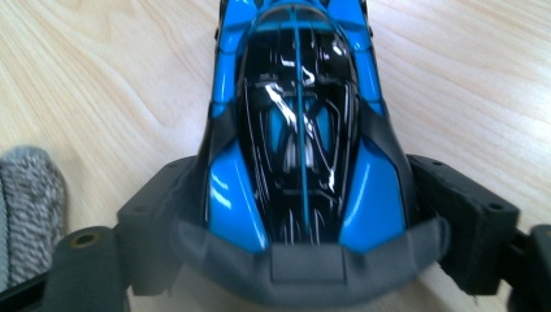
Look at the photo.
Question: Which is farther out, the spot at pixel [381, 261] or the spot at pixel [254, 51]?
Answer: the spot at pixel [254, 51]

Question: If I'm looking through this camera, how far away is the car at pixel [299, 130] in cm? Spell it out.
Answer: eight centimetres

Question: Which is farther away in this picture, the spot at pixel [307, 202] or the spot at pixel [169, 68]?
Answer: the spot at pixel [169, 68]

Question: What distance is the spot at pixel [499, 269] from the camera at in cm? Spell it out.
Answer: six centimetres

